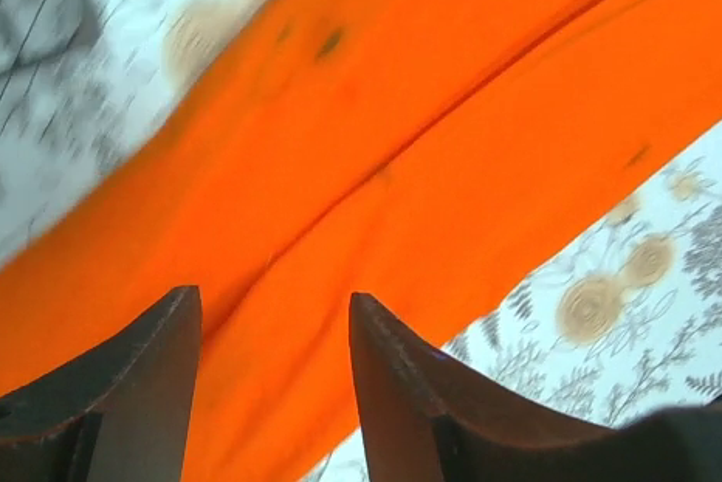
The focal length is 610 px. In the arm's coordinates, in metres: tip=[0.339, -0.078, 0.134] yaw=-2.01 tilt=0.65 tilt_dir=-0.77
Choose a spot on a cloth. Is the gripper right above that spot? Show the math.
Cloth: pixel (284, 194)
Where the gripper would land: (211, 203)
Offset right in the image ≈ 0.032 m
Offset up in the image ≈ 0.002 m
Image right, in the arm's axes = (cos(yaw), sin(yaw)) = (cos(-2.01), sin(-2.01)) = (-0.425, -0.905)
Image up, in the arm's axes = (-sin(yaw), cos(yaw)) = (0.905, -0.425)
Move = offset right × image right + offset up × image up = 0.032 × (-0.425, -0.905) + 0.002 × (0.905, -0.425) = (-0.012, -0.030) m
New position = tip + move = (0.339, -0.078) + (-0.012, -0.030) = (0.327, -0.108) m
Length of the move = √((-0.012)² + (-0.030)²) = 0.032 m
Lined up (within 0.02 m)? 0.032 ≥ 0.02, so no
